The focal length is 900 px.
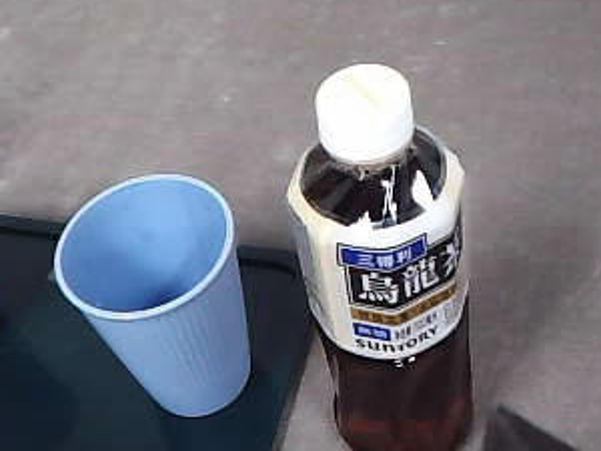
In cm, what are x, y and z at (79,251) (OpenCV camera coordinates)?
(-10.3, 1.2, 41.2)

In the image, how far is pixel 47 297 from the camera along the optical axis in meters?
0.517

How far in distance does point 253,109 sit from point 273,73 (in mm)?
36

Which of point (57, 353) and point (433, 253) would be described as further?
point (57, 353)

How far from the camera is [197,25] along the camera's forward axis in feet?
2.191

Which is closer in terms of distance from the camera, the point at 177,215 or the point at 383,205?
the point at 383,205

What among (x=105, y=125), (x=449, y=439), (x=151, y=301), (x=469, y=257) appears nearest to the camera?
(x=449, y=439)

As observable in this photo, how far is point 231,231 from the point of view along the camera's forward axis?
15.45 inches

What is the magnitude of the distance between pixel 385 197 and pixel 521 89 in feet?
0.998

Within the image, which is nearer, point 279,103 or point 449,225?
point 449,225

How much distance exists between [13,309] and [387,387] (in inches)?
9.65

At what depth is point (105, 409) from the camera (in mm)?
464

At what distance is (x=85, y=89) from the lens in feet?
2.092

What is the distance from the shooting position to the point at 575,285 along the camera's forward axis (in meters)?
0.484

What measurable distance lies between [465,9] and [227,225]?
0.318m

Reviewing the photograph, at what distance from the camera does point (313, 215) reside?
0.314 meters

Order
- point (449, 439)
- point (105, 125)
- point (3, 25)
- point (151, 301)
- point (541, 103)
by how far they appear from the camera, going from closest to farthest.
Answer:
1. point (449, 439)
2. point (151, 301)
3. point (541, 103)
4. point (105, 125)
5. point (3, 25)

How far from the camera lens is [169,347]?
1.301 ft

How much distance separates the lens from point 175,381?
0.422 m

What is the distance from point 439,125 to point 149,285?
21.8cm

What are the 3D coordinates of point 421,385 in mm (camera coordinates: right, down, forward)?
(49, 66, 380)

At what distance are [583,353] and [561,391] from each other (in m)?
0.024

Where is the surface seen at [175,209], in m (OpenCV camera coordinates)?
(-0.060, -0.008, 0.431)
